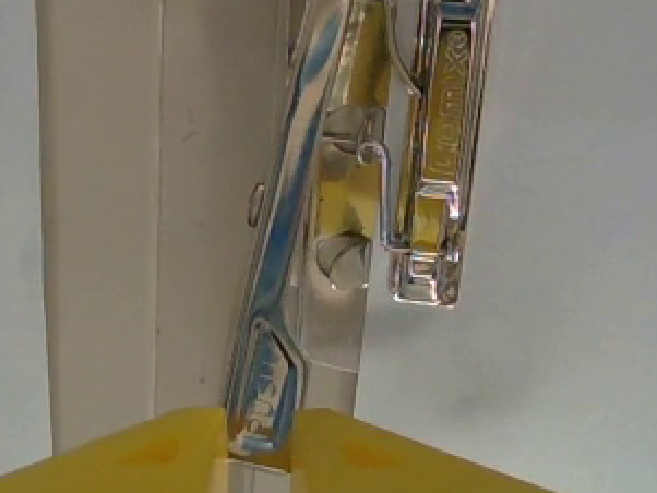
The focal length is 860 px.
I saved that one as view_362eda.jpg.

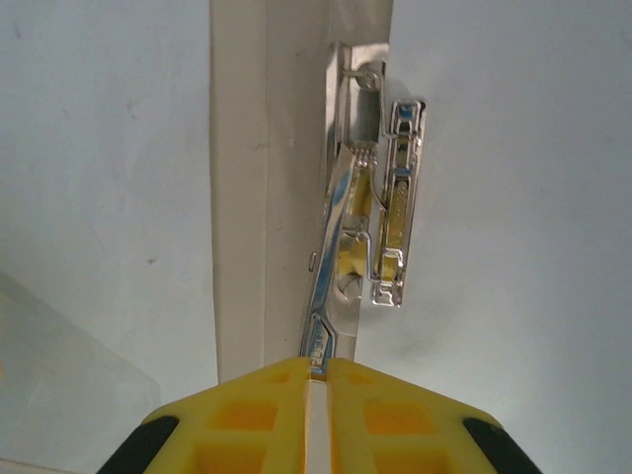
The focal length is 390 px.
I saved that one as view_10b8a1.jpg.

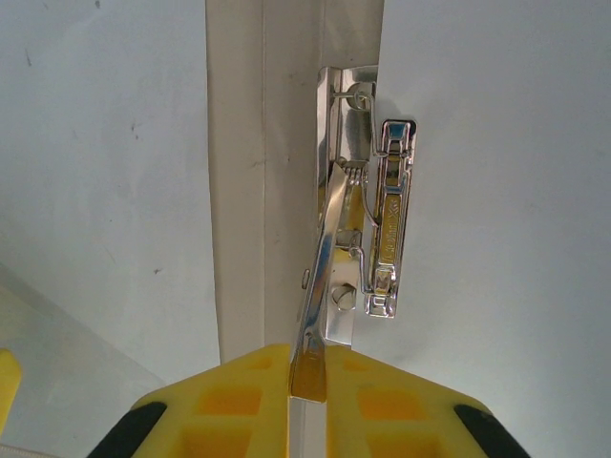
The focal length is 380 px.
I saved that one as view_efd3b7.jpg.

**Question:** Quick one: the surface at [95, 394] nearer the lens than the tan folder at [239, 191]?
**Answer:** no

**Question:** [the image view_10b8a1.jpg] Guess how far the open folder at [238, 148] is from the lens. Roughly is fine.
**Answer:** 5 in

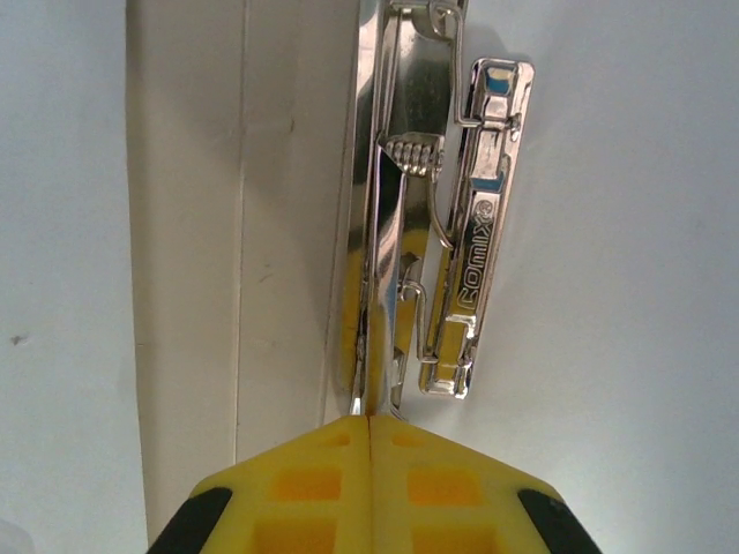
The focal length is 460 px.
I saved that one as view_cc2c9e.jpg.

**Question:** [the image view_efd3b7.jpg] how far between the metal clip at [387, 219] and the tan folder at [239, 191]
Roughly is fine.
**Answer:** 2 in

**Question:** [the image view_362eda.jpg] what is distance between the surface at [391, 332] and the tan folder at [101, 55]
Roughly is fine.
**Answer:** 3 in

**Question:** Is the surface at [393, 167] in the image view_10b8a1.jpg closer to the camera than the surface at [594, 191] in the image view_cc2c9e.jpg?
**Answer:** no

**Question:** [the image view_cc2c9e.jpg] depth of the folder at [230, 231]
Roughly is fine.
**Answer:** 4 in

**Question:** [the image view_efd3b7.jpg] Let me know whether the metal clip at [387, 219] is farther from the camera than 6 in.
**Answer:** no

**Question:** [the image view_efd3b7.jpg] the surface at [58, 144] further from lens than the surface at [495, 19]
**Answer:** yes

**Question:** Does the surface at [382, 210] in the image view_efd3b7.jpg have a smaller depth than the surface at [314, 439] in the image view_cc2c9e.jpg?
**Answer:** no

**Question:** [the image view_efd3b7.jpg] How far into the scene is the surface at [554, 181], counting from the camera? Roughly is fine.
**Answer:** 5 in

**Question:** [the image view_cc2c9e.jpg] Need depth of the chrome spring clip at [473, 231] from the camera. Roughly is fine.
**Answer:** 3 in

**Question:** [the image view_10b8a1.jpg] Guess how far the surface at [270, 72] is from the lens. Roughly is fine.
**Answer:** 5 in

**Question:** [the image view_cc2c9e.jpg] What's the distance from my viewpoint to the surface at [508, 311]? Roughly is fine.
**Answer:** 4 in

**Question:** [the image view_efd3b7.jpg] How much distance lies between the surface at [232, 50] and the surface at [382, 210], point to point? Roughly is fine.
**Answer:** 3 in

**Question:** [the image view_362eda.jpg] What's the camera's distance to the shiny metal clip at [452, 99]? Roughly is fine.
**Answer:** 5 in

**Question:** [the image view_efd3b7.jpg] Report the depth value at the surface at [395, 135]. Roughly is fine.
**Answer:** 5 in

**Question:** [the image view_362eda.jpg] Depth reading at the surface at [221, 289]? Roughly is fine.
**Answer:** 6 in

